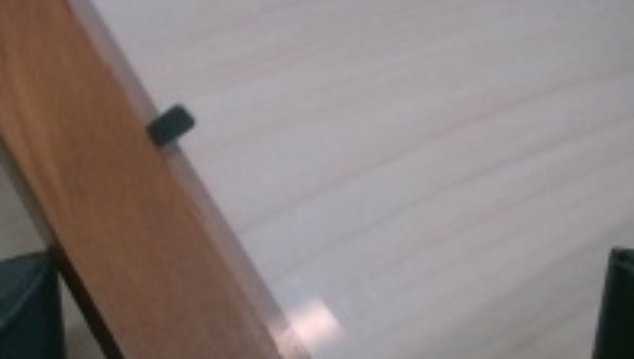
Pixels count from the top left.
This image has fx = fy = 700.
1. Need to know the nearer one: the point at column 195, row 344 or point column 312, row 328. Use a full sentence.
Of the point at column 195, row 344 and point column 312, row 328, nearest the camera position is the point at column 195, row 344.
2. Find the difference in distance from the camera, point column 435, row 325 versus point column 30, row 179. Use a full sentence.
The depth of point column 435, row 325 exceeds that of point column 30, row 179 by 59 mm.
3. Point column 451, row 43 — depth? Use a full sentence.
Looking through the camera, point column 451, row 43 is about 193 mm away.
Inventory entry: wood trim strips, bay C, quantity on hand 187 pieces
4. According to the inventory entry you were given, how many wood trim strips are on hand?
187 pieces
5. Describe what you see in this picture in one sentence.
A small dark rectangular object sits at the border between a brown wooden strip and a pale surface with faint grain lines, with dark gripper parts at the lower left and right edges.
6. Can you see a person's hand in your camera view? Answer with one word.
No
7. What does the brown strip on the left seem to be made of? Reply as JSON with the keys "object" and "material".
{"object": "brown strip", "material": "wood"}
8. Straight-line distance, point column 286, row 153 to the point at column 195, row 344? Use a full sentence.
As the crow flies, point column 286, row 153 to the point at column 195, row 344 is 72 mm.
